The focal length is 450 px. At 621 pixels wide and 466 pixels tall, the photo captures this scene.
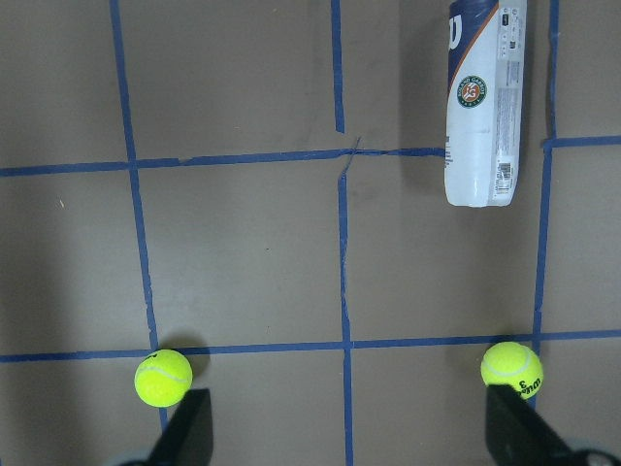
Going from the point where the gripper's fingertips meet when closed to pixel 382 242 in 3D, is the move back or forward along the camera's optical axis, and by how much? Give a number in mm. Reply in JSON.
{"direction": "forward", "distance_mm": 387}

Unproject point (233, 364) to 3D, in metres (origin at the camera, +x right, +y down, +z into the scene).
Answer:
(-0.102, 0.169, 0.581)

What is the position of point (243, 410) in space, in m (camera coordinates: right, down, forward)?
(-0.091, 0.232, 0.592)

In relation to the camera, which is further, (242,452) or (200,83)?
(242,452)

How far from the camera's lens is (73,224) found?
0.548 meters

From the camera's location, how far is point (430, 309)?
1.846 feet

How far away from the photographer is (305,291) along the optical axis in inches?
22.09

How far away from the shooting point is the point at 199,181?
53.4 cm

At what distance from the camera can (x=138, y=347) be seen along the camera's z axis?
58.1 cm

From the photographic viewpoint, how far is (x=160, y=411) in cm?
60.0

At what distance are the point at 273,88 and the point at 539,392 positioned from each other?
1.657 feet

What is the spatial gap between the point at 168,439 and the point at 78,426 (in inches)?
23.73

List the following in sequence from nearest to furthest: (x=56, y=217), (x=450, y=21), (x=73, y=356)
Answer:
(x=450, y=21), (x=56, y=217), (x=73, y=356)

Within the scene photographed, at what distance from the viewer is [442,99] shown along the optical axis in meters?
0.513

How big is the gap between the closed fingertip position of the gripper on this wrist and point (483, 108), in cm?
37.2

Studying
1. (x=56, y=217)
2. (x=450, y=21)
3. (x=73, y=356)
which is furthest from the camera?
(x=73, y=356)

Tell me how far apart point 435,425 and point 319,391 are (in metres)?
0.159

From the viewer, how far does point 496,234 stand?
21.38 inches

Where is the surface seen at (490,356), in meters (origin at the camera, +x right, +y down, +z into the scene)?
(0.213, 0.148, 0.541)

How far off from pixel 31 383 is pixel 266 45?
531mm

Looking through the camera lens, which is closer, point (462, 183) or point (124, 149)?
point (462, 183)

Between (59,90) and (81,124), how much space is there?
0.043m

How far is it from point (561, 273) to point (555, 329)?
7.4cm

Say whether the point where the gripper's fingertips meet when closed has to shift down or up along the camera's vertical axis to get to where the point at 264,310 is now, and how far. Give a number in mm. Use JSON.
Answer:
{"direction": "down", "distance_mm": 39}

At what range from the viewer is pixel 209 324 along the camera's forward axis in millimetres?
573

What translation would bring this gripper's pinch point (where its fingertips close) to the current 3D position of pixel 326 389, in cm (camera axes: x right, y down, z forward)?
(0.6, 14.6, 42.5)

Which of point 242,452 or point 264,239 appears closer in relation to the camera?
point 264,239
